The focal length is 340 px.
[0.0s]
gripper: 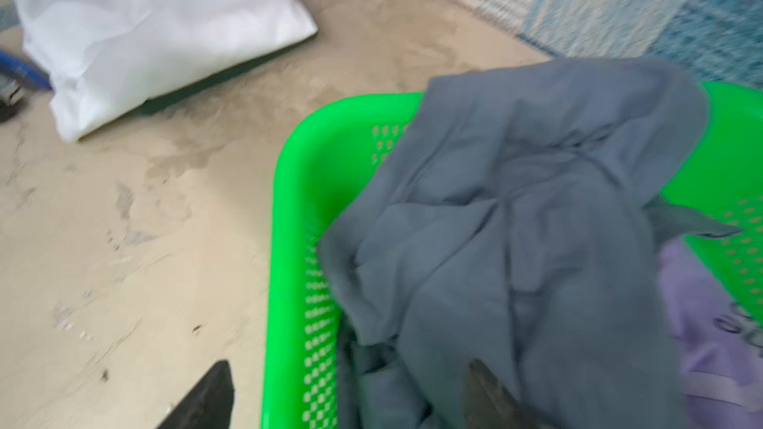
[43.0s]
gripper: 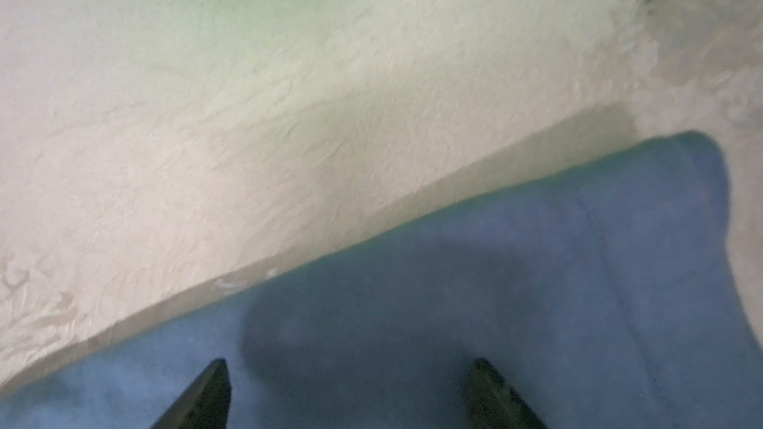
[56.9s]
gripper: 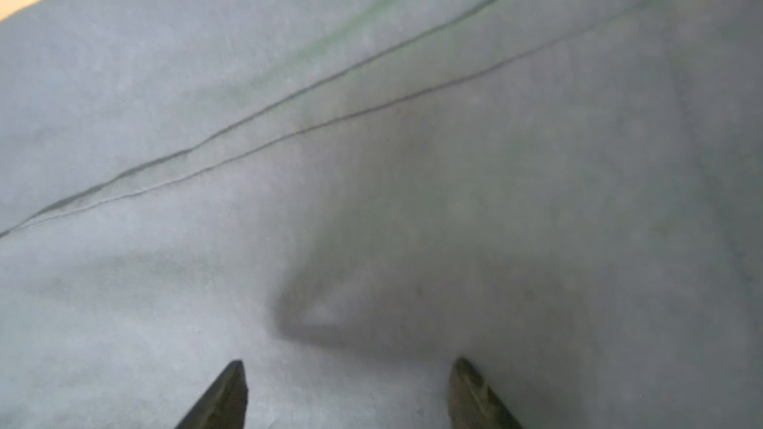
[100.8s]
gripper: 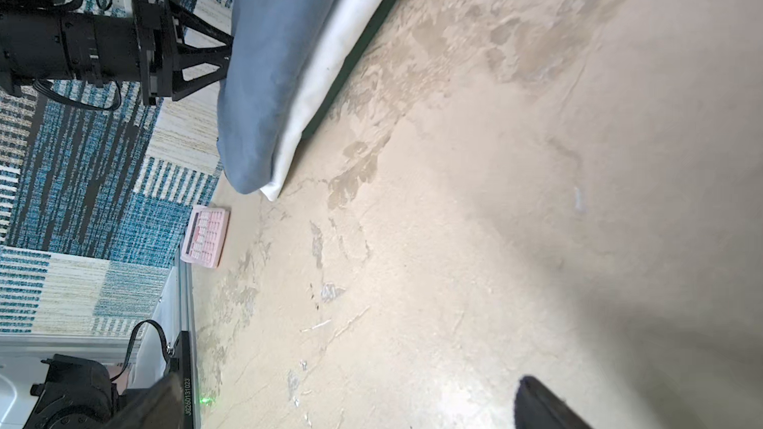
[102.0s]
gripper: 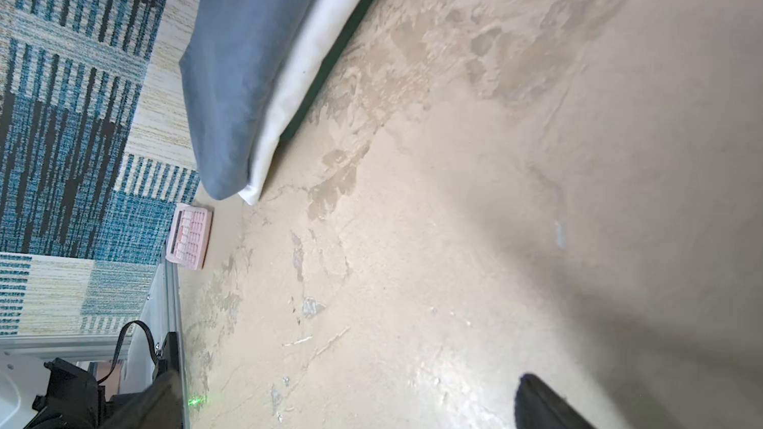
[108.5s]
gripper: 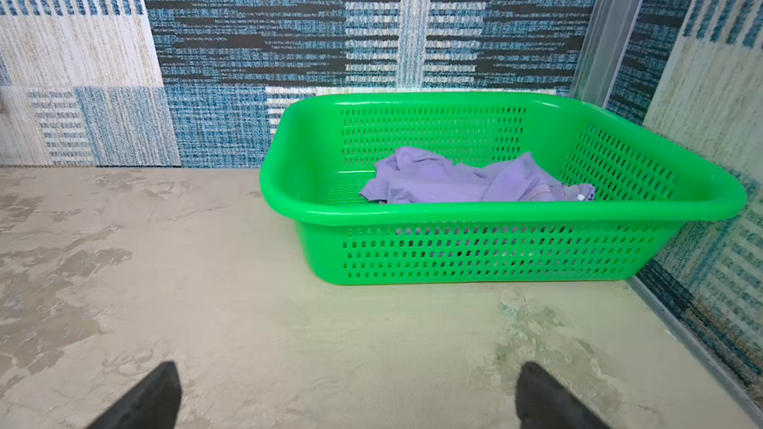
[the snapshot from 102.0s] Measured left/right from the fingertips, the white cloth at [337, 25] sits 0.004 m left.
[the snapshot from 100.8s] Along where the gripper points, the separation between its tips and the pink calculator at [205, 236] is 0.339 m.
